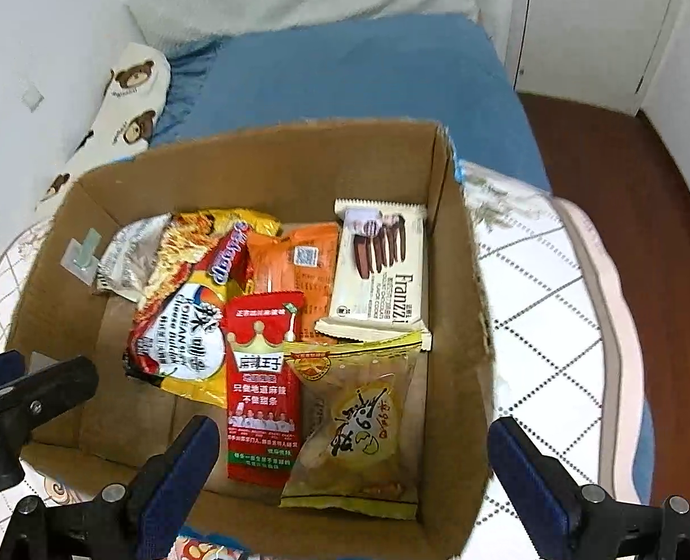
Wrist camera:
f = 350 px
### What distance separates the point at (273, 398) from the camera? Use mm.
219 millimeters.

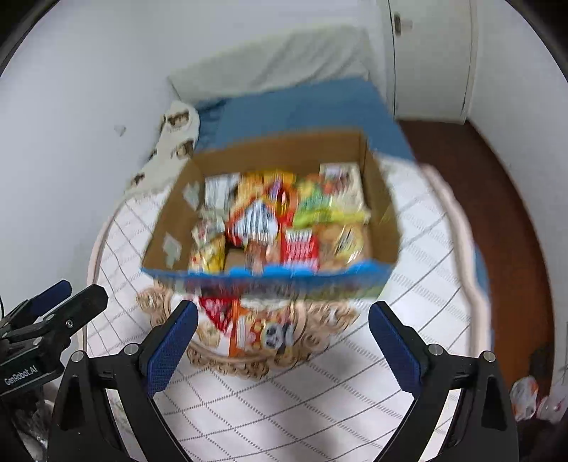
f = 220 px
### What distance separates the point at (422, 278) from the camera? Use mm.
279 millimeters.

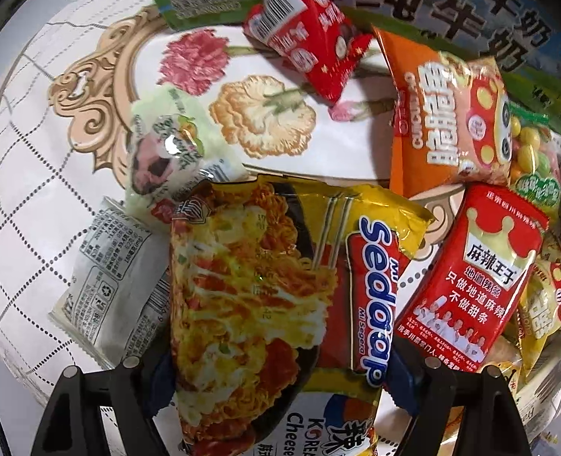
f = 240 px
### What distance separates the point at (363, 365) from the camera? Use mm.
64 millimeters.

